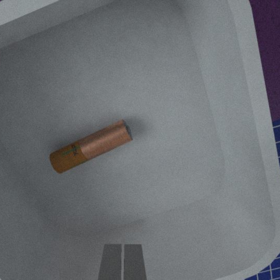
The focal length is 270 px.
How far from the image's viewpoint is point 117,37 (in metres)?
0.19

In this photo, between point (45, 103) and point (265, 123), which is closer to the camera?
point (265, 123)

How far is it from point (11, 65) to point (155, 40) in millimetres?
107

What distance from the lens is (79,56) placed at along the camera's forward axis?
194mm

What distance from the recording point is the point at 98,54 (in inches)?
7.65

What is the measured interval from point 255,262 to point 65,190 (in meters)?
0.15

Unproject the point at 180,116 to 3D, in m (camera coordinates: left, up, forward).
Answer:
(-0.033, 0.019, 0.217)

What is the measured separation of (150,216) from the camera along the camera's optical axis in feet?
0.82

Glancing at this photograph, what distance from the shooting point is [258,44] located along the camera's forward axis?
203 millimetres

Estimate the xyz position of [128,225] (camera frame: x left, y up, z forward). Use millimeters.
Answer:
(11, -80, 249)

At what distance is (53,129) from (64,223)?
0.09 m

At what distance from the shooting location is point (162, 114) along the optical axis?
8.45 inches

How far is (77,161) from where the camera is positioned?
0.20 m

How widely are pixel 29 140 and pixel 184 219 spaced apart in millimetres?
146

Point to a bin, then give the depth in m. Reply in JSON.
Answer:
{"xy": [132, 192], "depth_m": 0.240}

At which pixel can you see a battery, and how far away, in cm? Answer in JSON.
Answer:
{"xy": [91, 146], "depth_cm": 20.2}

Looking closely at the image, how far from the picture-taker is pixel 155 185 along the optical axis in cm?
23.9
